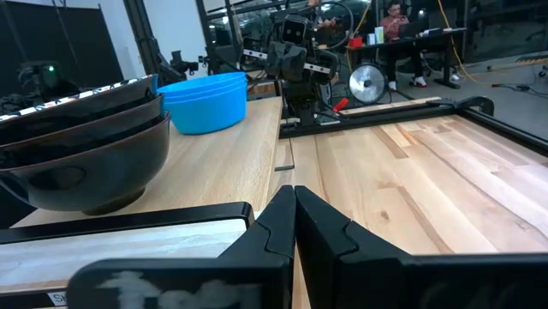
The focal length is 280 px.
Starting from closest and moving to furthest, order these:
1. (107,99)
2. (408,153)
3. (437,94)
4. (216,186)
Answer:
(107,99), (216,186), (408,153), (437,94)

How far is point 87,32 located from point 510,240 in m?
3.436

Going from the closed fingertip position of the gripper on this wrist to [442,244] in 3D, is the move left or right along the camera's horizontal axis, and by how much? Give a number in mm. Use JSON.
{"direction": "right", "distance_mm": 182}

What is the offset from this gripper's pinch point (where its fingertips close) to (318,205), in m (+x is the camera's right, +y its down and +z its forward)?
(0.004, -0.002, -0.024)

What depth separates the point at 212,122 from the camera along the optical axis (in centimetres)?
34.5

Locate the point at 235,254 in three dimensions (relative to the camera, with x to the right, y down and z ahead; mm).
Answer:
(-8, 21, 59)

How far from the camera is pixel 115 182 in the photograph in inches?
6.86

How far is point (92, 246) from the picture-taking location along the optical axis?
0.166 meters

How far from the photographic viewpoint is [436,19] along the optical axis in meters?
4.568

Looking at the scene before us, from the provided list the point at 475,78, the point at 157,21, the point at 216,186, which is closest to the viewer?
the point at 216,186

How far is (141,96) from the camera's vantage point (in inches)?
6.86

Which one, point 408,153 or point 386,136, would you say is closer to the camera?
point 408,153

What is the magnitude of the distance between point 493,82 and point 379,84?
1.778 meters

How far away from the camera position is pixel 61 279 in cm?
14.4

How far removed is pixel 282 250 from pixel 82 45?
3.351 m

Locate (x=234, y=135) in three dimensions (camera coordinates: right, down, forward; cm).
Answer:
(-4.5, -2.1, 33.0)

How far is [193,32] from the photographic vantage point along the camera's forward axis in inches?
120.32

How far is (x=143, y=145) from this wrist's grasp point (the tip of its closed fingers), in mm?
122

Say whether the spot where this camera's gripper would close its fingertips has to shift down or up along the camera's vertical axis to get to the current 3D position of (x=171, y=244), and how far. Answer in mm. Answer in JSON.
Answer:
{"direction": "down", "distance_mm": 35}

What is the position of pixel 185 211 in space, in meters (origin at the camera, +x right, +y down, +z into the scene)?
(-0.058, 0.039, 0.185)

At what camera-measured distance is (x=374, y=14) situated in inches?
173.54

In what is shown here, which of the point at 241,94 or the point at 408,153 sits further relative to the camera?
the point at 408,153

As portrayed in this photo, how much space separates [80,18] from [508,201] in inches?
134.71

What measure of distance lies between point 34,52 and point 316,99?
2.656 meters

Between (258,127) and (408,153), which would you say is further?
(408,153)

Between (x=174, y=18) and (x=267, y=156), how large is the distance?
3301 mm

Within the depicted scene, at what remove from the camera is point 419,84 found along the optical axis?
475.9 cm
